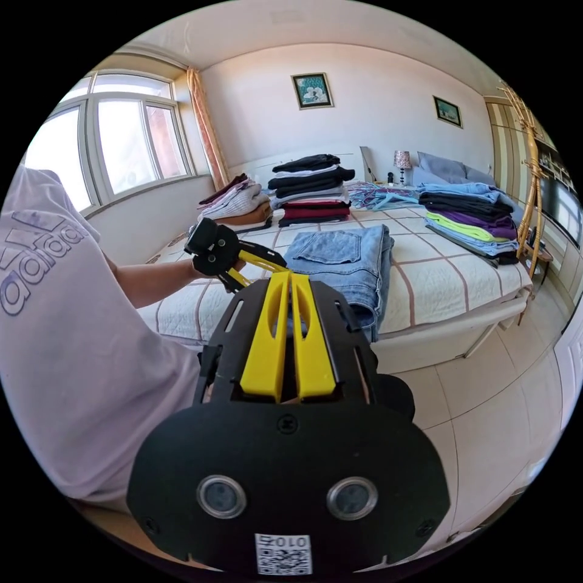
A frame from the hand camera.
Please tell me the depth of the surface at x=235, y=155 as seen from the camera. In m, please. 1.734 m
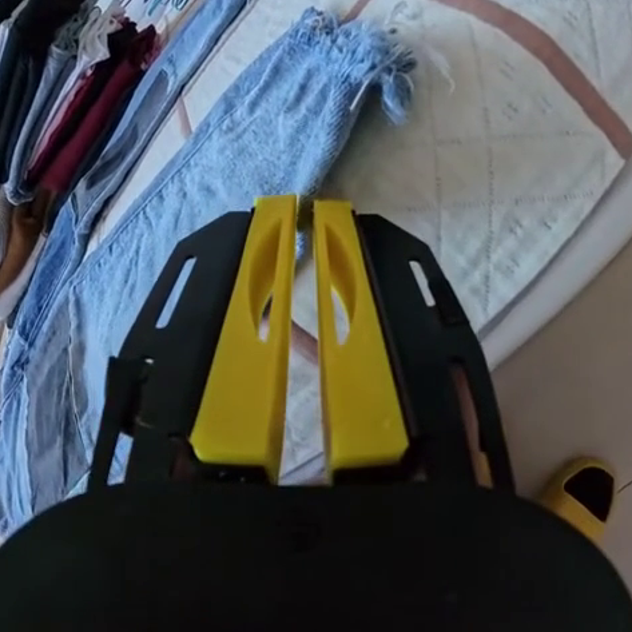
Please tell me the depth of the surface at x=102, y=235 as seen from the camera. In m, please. 0.442 m
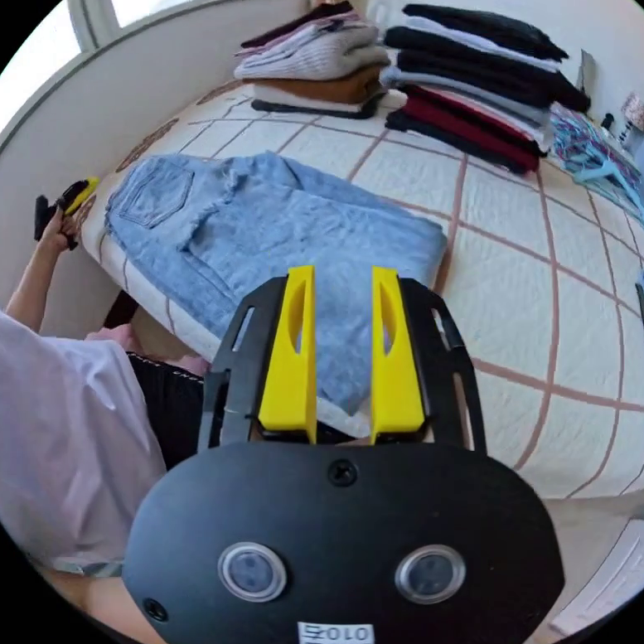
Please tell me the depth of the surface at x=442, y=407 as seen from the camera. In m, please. 0.062 m
